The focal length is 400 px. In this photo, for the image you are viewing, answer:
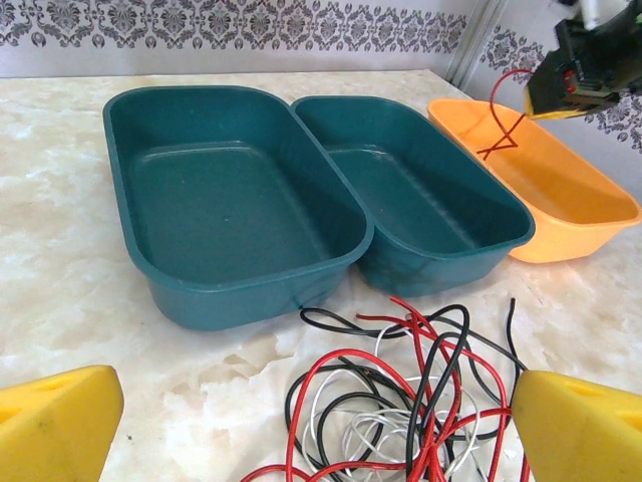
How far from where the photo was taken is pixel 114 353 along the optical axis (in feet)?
0.802

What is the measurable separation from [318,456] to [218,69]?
51.9cm

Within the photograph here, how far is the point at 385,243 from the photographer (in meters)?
0.284

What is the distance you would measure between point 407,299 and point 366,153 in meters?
0.218

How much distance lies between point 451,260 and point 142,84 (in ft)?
1.423

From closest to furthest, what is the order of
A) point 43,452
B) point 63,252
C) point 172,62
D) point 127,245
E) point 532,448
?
1. point 43,452
2. point 532,448
3. point 127,245
4. point 63,252
5. point 172,62

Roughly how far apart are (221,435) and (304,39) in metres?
0.568

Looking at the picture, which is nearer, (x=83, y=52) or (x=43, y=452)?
(x=43, y=452)

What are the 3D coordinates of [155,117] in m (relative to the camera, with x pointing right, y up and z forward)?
(-0.149, 0.119, 0.369)

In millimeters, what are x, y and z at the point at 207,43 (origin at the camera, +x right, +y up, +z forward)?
(-145, 271, 530)

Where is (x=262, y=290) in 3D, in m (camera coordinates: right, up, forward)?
(-0.030, -0.027, 0.232)

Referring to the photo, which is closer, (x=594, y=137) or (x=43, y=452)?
(x=43, y=452)

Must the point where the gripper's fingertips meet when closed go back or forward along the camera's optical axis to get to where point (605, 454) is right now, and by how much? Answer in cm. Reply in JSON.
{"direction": "back", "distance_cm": 2.7}

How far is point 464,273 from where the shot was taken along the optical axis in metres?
0.313

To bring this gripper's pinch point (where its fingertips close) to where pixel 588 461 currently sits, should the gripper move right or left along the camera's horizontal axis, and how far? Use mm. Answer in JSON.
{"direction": "right", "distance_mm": 49}

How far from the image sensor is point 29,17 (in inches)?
16.37

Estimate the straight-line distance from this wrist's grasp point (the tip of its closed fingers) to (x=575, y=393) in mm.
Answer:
54

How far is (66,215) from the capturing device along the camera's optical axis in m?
0.316

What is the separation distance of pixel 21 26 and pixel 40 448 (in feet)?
1.684

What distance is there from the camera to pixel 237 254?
320mm

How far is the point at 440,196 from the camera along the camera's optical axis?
42.9 cm

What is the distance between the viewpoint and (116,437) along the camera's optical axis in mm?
212

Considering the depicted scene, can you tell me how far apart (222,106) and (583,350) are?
398mm

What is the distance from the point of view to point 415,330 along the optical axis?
10.38 inches

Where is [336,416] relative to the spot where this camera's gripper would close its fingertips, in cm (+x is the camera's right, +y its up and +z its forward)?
(1.3, -7.4, 15.3)

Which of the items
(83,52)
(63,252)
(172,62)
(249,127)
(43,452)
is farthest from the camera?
(172,62)

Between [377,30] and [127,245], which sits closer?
[127,245]
